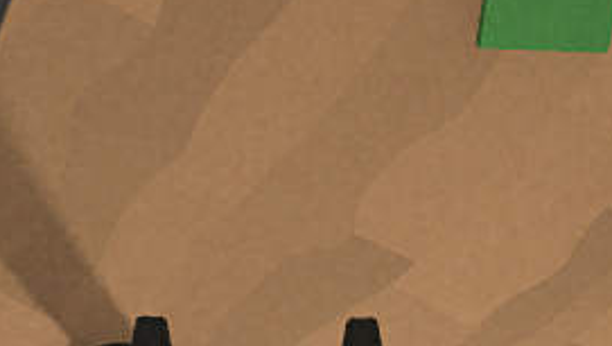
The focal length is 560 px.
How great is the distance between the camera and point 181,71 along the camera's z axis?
0.779 feet

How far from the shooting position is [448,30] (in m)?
0.231

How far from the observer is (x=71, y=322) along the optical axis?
34.0 centimetres

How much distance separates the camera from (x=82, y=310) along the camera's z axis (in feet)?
1.092
